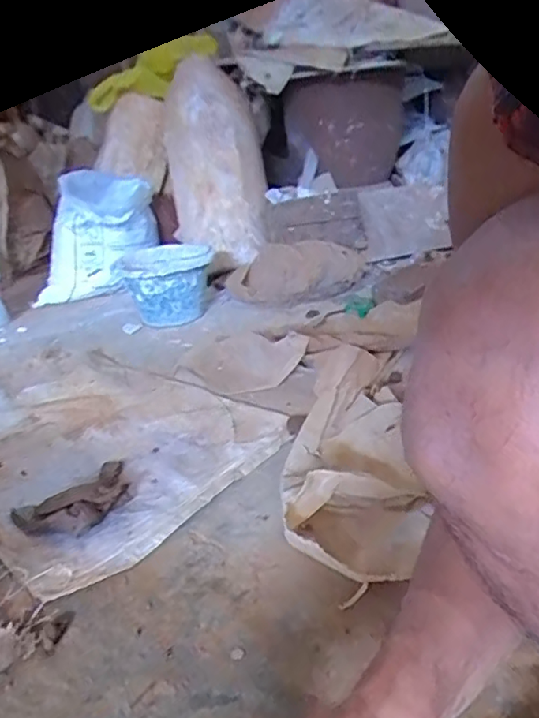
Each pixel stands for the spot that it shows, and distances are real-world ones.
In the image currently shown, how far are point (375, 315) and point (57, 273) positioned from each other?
3.121 feet

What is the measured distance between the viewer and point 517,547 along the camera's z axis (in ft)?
0.63

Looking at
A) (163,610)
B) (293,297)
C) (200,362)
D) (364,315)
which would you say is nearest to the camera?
(163,610)

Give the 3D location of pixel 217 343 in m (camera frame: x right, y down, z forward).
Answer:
(-0.114, -0.034, 1.218)

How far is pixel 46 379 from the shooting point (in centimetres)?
113.8

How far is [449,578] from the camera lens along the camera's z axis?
1.023 ft

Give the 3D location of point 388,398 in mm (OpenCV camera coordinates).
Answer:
(185, 62, 865)

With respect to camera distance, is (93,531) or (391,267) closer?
(93,531)

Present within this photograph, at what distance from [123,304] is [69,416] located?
2.107 feet

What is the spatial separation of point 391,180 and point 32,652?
67.02 inches

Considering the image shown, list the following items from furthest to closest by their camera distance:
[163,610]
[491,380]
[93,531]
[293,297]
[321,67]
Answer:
[321,67], [293,297], [93,531], [163,610], [491,380]

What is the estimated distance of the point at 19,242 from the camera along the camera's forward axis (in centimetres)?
200.9

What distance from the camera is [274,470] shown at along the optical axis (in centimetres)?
81.1

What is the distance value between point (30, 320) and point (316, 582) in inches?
48.56

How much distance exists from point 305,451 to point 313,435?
0.113 ft

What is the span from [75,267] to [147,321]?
16.36 inches

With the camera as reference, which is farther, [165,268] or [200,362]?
[165,268]

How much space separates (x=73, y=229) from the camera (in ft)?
5.02

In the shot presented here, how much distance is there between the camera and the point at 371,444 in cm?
76.0

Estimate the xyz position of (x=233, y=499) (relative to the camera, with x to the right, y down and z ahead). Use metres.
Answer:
(-0.049, 0.194, 0.764)

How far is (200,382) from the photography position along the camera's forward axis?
1083 mm

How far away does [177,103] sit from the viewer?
5.182 ft
